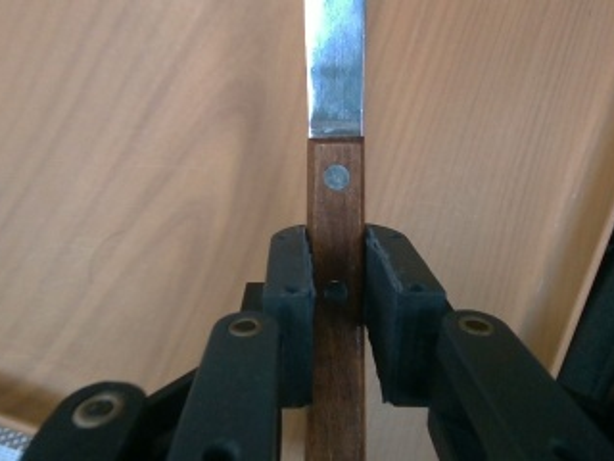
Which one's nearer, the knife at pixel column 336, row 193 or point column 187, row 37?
the knife at pixel column 336, row 193

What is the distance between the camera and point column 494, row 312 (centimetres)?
14.2 cm

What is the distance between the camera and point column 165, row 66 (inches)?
5.0 in

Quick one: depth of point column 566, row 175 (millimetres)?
145 mm

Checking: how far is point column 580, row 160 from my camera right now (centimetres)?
14.5 cm

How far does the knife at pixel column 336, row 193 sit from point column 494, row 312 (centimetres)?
8.5 cm

